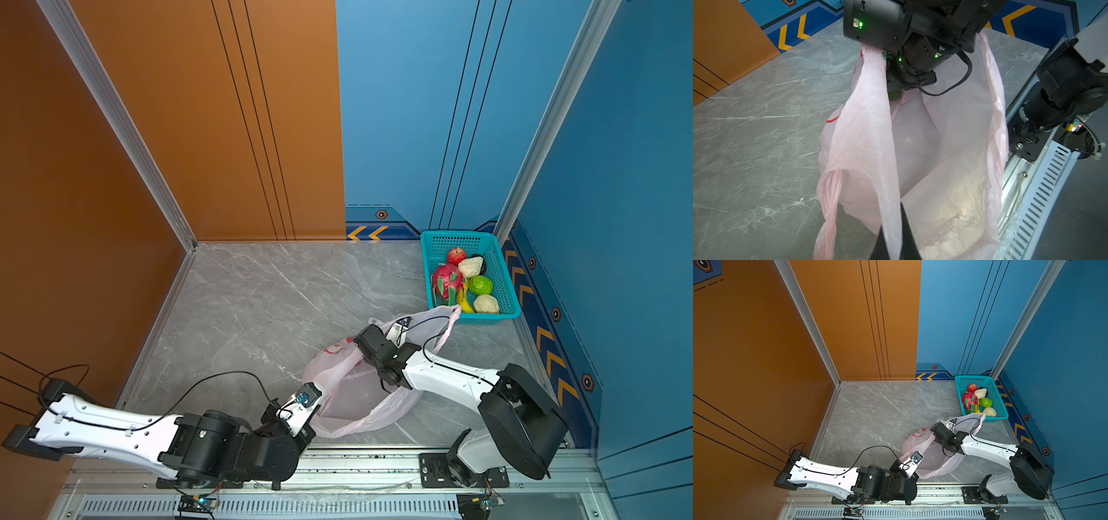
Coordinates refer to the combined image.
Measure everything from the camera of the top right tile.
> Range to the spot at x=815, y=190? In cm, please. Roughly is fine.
30 cm.
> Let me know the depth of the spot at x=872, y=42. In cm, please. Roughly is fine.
14 cm.
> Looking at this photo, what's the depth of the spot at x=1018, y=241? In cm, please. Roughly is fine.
23 cm.
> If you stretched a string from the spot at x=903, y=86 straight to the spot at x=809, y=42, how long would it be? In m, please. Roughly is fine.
0.54 m.
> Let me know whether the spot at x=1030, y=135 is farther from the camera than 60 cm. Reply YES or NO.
NO.
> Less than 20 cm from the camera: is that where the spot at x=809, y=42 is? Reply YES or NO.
NO.
